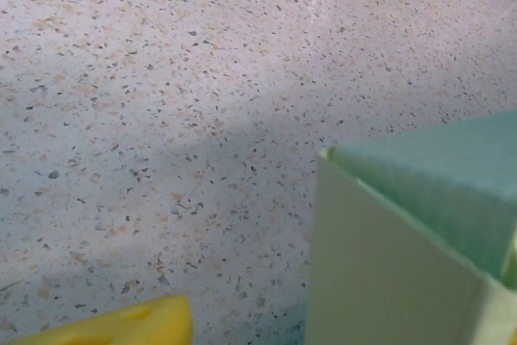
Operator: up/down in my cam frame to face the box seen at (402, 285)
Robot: up
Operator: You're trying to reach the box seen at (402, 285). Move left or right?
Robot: right
